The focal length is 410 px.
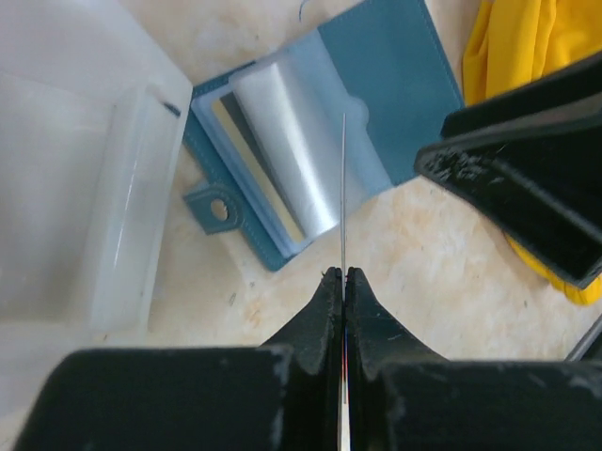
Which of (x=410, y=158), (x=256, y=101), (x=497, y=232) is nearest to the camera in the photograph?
(x=256, y=101)

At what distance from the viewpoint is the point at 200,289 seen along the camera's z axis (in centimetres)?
21.1

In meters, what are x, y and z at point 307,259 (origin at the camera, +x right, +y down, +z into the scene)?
(0.004, 0.020, 0.241)

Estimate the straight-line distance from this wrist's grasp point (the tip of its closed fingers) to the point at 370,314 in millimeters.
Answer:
48

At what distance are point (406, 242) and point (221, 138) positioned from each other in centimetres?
14.6

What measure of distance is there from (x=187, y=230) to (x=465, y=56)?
258mm

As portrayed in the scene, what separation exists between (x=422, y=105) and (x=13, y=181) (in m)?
0.201

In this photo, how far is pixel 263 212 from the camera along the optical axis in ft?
0.719

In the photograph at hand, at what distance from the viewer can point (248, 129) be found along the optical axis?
0.693 ft

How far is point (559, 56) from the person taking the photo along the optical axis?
0.899 feet

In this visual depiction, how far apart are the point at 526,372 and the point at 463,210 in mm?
303

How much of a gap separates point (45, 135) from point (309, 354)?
0.163 metres

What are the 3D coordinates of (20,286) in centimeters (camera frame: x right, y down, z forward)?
(-11.3, 2.4, 17.6)

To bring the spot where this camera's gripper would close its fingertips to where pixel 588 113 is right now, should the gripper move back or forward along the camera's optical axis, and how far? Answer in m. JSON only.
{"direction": "back", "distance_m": 0.039}

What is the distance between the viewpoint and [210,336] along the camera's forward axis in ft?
0.697

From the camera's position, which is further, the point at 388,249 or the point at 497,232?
the point at 497,232

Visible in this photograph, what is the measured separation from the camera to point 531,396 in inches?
1.19

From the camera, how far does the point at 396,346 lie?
0.080m

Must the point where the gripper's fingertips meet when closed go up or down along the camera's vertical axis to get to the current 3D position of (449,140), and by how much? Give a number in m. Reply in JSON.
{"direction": "up", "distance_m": 0.053}

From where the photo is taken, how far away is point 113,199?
15.5 centimetres

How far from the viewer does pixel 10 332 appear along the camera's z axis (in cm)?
16.1

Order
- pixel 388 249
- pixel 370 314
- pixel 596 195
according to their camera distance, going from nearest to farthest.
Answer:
pixel 370 314 → pixel 596 195 → pixel 388 249

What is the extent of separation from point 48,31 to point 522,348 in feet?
1.280

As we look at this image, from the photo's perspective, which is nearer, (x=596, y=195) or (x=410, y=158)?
(x=596, y=195)

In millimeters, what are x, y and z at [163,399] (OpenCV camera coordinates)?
(-11, 14, 33)

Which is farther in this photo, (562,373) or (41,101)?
(41,101)

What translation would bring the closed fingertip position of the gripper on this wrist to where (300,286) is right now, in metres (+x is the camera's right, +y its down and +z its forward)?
(-0.016, 0.016, 0.091)
